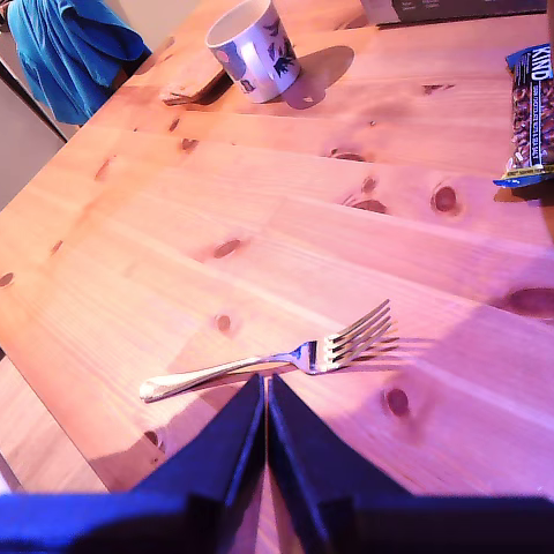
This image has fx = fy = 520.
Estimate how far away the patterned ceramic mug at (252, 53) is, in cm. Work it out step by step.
Physical span: about 7.5 cm
Edge pixels: (226, 71), (285, 32)
Span in the image = sqrt((285 - 226)^2 + (71 - 32)^2) = 71 px
Distance from the camera = focal length * physical span / span in the image = 520 * 7.5 / 71 = 54.9 cm
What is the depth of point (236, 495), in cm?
8.3
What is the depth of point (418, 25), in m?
0.540
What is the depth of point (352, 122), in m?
0.496
